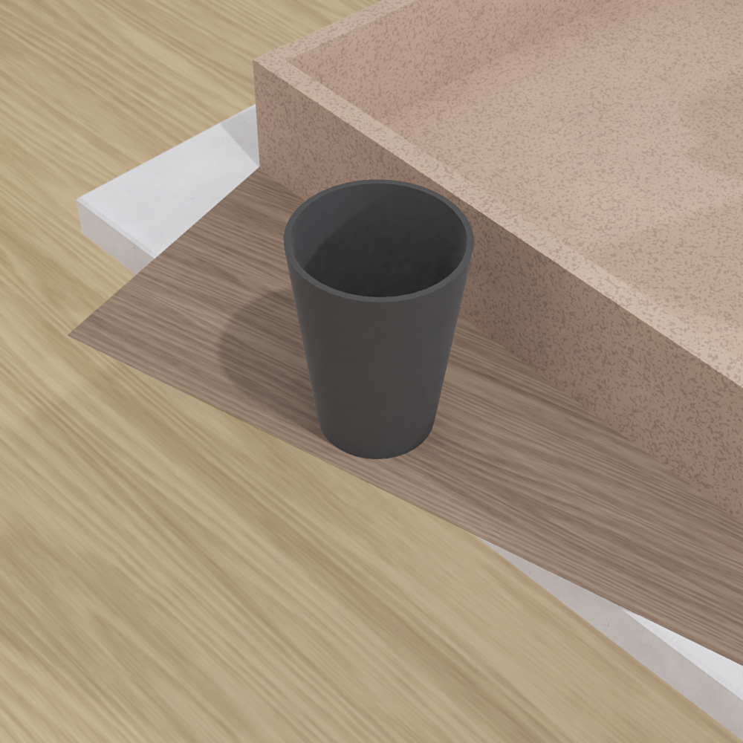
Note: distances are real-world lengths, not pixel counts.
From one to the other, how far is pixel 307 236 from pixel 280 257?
0.142m

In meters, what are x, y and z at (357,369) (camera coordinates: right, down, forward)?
(-0.006, -0.001, 0.581)

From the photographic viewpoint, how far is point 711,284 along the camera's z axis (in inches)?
28.28

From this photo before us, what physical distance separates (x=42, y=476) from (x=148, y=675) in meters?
0.294

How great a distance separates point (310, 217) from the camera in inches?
23.33

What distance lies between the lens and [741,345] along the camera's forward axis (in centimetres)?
68.5

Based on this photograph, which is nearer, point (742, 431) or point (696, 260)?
point (742, 431)

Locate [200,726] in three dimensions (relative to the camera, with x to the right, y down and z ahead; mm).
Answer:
(-164, 339, 1264)

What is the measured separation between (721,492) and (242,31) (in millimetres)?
1680

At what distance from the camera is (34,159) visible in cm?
189.0

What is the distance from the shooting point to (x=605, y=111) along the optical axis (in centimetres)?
83.2

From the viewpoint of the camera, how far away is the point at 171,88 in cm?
201.7

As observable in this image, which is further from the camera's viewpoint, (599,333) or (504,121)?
(504,121)

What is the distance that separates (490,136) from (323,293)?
300mm

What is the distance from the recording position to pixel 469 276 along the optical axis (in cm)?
68.0

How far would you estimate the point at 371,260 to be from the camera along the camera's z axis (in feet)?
2.053

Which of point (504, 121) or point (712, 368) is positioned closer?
point (712, 368)
